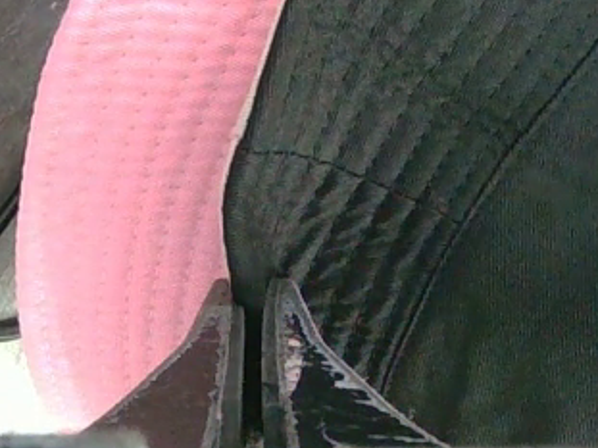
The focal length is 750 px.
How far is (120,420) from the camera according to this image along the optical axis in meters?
0.081

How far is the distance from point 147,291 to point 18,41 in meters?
0.108

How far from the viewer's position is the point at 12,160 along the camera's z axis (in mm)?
224

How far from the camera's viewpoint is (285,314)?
11.7cm

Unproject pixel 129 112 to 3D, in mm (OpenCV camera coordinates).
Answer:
(-29, -19, 127)

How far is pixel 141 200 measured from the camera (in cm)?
13.5

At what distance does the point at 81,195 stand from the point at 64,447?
0.101 meters

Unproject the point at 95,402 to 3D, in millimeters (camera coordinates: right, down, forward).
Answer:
(-40, 35, 148)

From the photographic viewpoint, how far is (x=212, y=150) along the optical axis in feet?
0.454

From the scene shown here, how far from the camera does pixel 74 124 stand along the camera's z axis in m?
0.125

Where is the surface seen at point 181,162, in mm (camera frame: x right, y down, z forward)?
(-21, -11, 135)

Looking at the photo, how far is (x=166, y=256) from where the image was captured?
0.141m

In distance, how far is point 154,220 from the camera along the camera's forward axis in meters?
0.137

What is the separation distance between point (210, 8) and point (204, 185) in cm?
3.3

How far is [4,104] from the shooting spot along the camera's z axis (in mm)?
213
